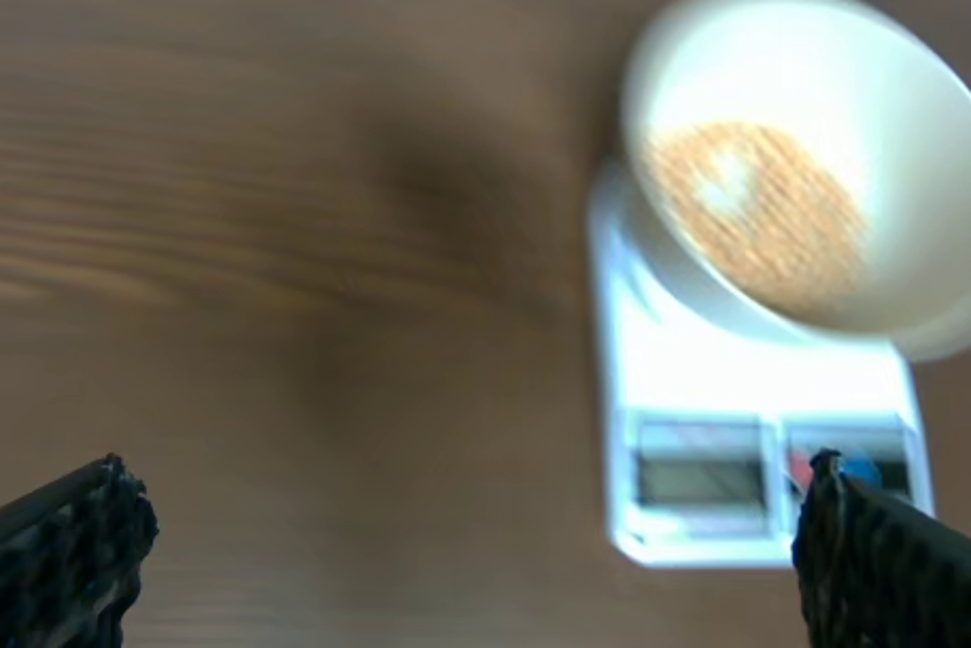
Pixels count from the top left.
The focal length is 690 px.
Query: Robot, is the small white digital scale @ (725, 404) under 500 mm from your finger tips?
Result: yes
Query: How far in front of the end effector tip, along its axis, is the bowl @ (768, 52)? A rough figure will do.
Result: Roughly 27 cm ahead of the tips.
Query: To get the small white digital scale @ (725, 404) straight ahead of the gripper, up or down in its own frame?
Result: It's down in the gripper's frame.
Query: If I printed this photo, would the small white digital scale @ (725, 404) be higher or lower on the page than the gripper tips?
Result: The small white digital scale @ (725, 404) is higher in the photo.
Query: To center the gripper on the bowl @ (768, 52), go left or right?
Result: Right!
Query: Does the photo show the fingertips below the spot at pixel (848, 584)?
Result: No.
